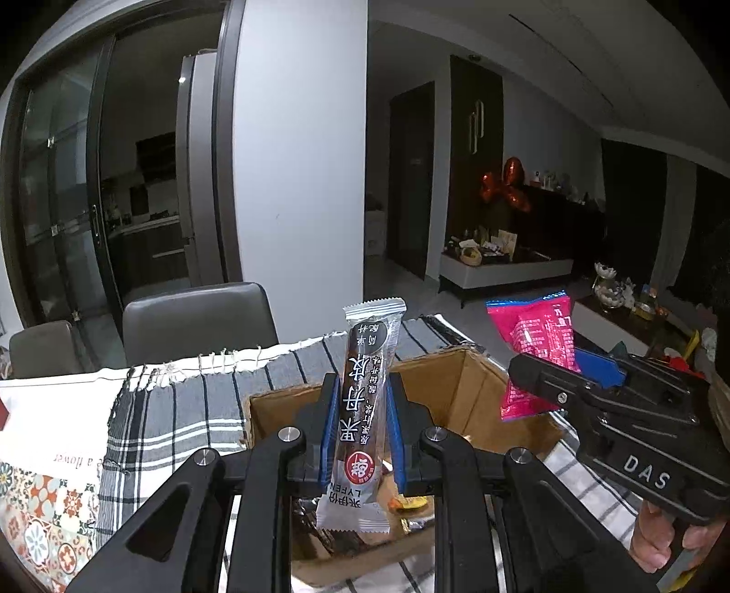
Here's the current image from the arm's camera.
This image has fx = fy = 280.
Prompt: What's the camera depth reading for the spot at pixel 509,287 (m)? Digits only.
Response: 2.58

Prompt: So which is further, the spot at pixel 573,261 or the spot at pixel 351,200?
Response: spot at pixel 573,261

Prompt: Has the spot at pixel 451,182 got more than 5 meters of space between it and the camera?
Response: no

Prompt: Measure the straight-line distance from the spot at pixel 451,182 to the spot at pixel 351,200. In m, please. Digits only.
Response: 1.39

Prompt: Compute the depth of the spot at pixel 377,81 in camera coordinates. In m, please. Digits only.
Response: 2.51

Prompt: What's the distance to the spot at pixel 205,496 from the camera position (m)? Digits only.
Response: 0.05

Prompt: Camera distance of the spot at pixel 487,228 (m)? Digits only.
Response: 2.43

